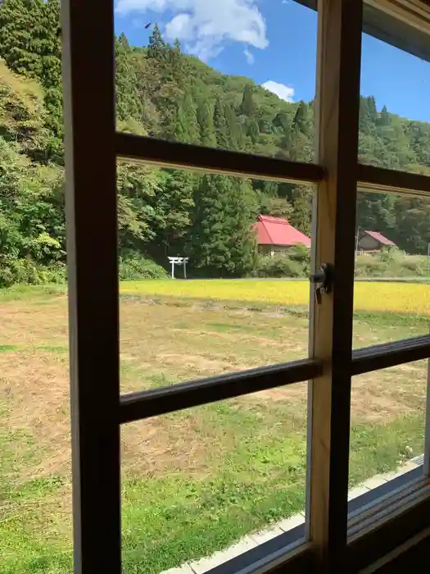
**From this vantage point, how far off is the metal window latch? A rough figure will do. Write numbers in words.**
eighty-five centimetres

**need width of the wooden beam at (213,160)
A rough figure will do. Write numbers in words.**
three centimetres

